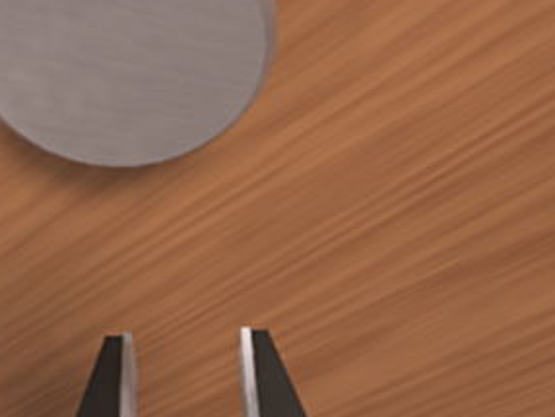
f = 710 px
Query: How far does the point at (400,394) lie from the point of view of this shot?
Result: approximately 407 millimetres
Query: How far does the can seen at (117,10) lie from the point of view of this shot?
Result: approximately 173 millimetres
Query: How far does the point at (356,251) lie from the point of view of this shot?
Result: approximately 311 millimetres
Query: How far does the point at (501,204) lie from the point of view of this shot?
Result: approximately 304 millimetres
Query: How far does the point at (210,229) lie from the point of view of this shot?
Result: approximately 287 millimetres
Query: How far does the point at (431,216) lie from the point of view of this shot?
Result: approximately 303 millimetres
